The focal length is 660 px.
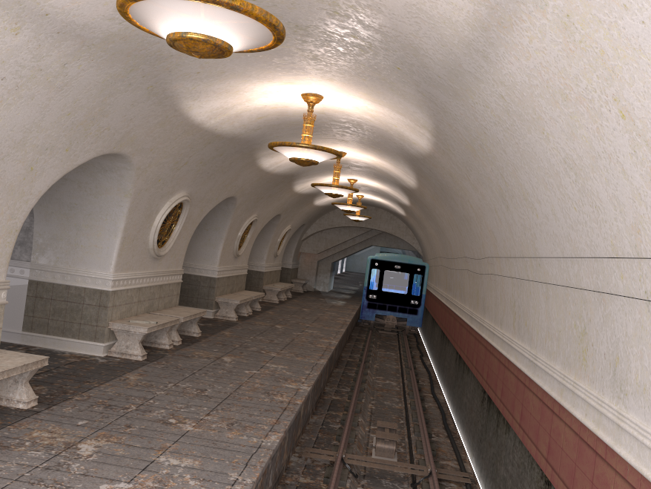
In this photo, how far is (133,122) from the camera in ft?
25.5

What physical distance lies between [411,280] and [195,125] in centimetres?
1467

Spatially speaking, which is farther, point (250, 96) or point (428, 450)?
point (428, 450)

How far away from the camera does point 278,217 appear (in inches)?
814

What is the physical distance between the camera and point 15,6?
474 centimetres

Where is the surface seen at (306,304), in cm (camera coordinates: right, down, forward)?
(-65, 206, 2255)

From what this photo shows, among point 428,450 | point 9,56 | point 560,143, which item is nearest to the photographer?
point 560,143

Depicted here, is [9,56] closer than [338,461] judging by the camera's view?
Yes

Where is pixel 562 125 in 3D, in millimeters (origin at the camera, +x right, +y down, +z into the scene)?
(1479, -745, 4109)

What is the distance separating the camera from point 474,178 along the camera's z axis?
7.83 m

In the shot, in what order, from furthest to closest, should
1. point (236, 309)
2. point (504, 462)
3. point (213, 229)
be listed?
point (236, 309) > point (213, 229) > point (504, 462)

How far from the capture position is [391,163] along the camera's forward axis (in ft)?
42.2

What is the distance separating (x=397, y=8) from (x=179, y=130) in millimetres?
4865

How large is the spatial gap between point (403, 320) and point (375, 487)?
49.3 ft

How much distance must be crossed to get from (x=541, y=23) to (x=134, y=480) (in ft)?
14.3

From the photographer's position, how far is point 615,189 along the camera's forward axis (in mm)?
3760

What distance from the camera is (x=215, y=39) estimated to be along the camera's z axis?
381cm

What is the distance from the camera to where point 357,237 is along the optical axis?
1164 inches

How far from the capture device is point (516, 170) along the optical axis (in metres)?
5.78

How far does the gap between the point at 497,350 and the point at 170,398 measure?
4249mm

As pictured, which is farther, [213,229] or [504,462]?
[213,229]

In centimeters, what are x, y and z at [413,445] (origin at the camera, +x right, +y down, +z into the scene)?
(145, 331, 1084)

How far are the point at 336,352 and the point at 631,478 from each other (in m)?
10.4
